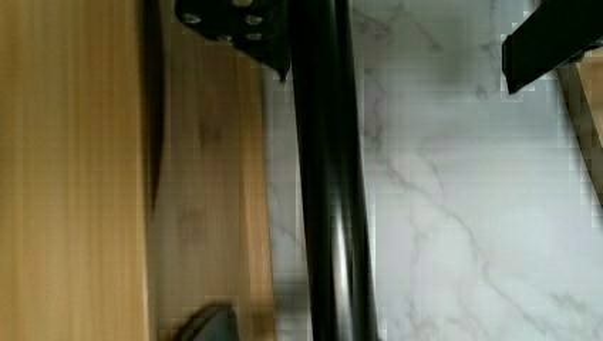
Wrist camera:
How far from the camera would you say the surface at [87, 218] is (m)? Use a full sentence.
The camera sees the surface at [87, 218] at a depth of 0.112 metres.
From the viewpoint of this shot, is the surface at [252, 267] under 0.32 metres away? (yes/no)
yes
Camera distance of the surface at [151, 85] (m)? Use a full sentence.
Seen from the camera, the surface at [151, 85] lies at a depth of 0.125 metres.
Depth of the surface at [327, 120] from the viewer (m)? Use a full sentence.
The surface at [327, 120] sits 0.145 metres from the camera.
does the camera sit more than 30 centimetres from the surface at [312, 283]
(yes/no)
no
